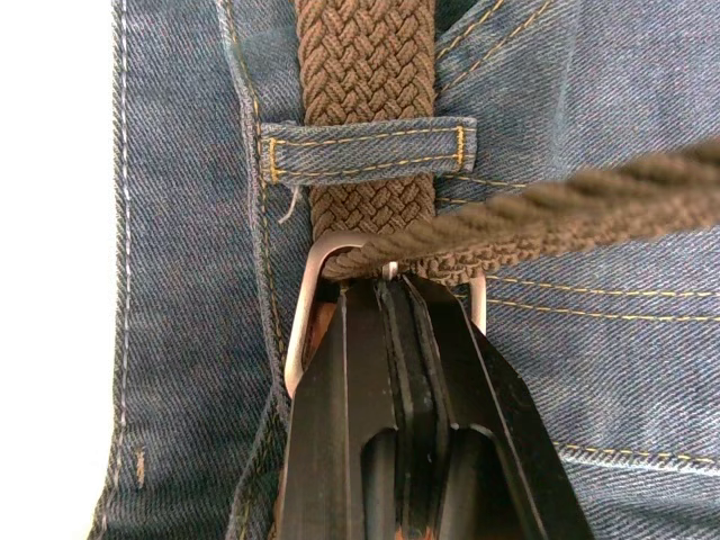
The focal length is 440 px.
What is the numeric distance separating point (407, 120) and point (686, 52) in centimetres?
7.7

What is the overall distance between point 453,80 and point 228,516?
4.16 inches

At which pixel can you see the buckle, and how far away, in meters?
(309, 303), 0.092 meters

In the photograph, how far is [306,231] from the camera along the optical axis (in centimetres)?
10.1

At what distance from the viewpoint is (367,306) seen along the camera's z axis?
74 mm

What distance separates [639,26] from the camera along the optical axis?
0.110m

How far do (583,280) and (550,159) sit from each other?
1.15 inches

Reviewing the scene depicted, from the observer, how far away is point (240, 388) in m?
0.093

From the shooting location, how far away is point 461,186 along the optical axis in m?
0.103

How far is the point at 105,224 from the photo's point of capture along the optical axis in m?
0.100

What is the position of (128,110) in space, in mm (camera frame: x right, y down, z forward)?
(-53, -35, 100)

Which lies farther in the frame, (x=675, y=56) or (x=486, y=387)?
(x=675, y=56)

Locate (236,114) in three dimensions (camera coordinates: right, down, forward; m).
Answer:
(-0.029, -0.035, 0.102)

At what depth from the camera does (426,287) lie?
83mm

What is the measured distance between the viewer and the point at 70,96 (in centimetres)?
10.1

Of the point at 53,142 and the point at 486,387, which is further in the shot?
the point at 53,142
